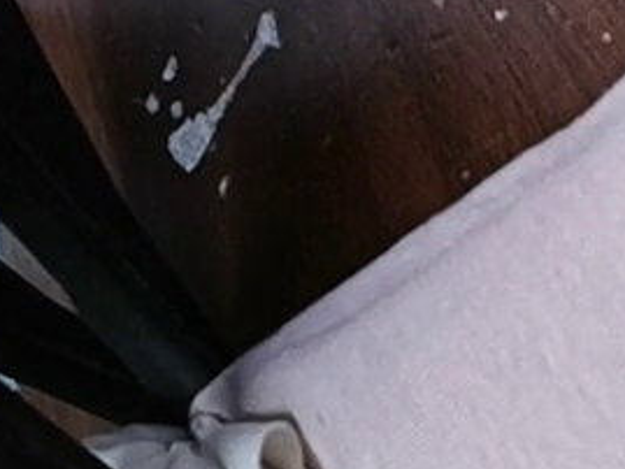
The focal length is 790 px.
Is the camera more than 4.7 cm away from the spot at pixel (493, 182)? yes
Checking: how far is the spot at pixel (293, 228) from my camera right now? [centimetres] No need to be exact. 11
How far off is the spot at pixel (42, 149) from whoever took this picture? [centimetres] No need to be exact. 8
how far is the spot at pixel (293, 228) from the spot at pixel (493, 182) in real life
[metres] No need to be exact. 0.03
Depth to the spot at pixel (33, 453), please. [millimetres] 73
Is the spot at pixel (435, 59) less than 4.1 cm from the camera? no
